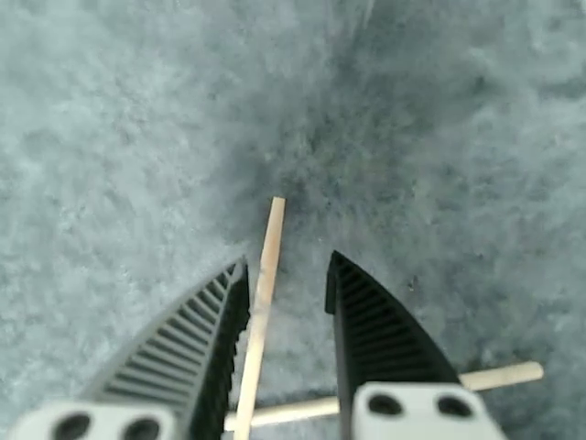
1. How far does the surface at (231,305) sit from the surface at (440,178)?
approximately 80 mm
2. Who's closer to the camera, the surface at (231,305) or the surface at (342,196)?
the surface at (231,305)
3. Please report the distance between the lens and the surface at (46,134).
approximately 144 mm
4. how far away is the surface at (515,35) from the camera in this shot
approximately 128 mm
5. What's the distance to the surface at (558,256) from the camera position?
approximately 139 mm
